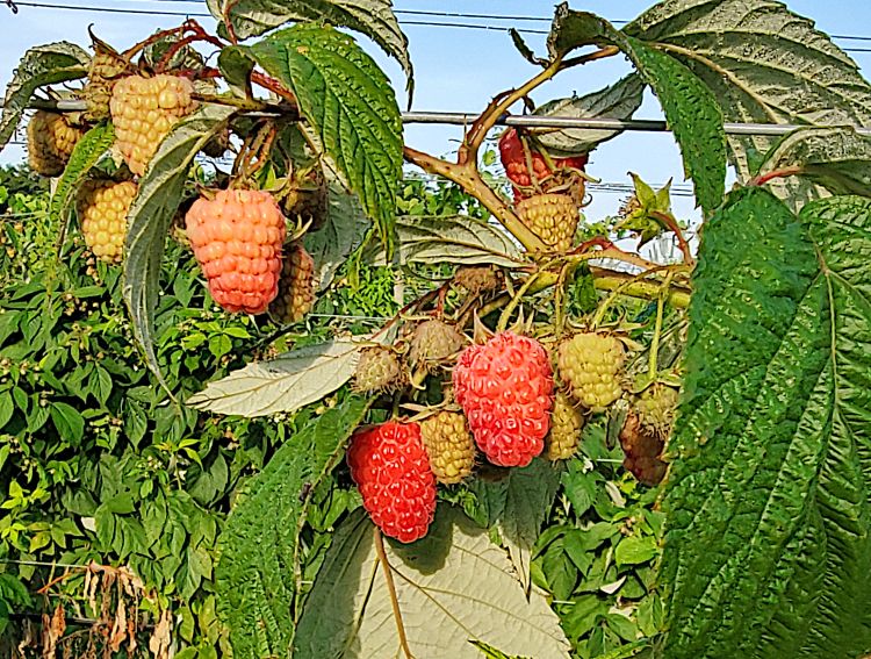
Q: How wide is the unripe yellow raspberry at [148, 114] from the gripper's point of view?
A: Around 0.8 in, I'd say.
Q: How wide is the ripe red raspberry at [506, 396] from the gripper's point of view?
A: Around 0.8 in, I'd say.
Q: i need the depth for the ripe red raspberry at [506, 396]
A: The ripe red raspberry at [506, 396] sits about 12.5 in away.
Q: Which is farther out, the green stem at [659, 328] or the pale leaf underside at [281, 381]?
A: Farther: the pale leaf underside
Q: Depth reading at the unripe yellow raspberry at [148, 114]?
A: Somewhere near 12.7 in.
